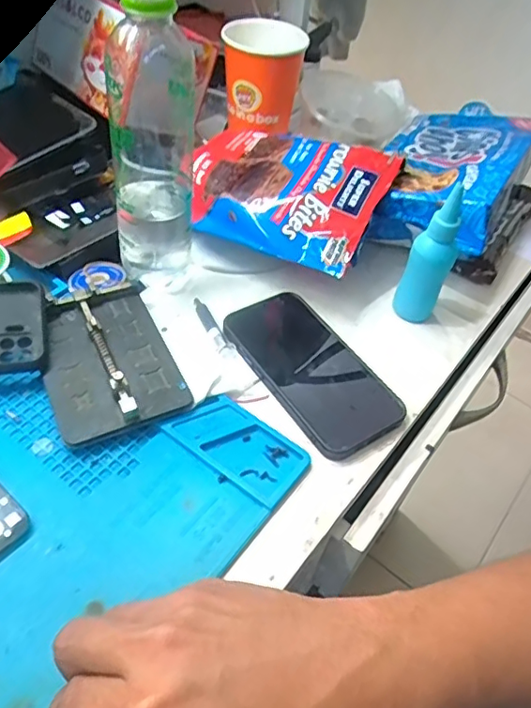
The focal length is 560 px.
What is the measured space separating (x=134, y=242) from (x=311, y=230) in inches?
6.01

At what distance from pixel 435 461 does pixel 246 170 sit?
977 mm

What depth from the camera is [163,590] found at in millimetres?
314

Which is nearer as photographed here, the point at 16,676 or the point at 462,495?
the point at 16,676

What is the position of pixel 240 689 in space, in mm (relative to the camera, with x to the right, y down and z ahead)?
(-9, 126, 212)

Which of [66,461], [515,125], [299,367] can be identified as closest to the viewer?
[66,461]

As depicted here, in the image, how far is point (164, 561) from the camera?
0.324m

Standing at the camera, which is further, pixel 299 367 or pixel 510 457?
pixel 510 457

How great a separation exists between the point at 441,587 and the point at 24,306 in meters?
0.337

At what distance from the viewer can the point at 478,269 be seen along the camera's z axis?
527 mm

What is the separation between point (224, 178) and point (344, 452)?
0.939 ft

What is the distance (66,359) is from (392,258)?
31.9cm

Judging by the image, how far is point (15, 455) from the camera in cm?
36.1

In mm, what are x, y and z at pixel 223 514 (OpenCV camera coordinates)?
(-26, 99, 349)

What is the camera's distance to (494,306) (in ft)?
1.700

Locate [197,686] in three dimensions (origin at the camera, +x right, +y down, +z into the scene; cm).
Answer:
(-2.5, 12.4, 21.0)

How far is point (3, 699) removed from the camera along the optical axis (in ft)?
0.896

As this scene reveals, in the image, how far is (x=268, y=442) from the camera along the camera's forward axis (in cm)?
38.7

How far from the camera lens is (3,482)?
34.6 centimetres

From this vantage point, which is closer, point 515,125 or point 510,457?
point 515,125

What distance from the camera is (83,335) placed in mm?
425

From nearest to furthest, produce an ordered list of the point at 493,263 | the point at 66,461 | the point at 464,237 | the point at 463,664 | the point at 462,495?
the point at 463,664
the point at 66,461
the point at 464,237
the point at 493,263
the point at 462,495

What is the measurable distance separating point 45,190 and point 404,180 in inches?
12.98
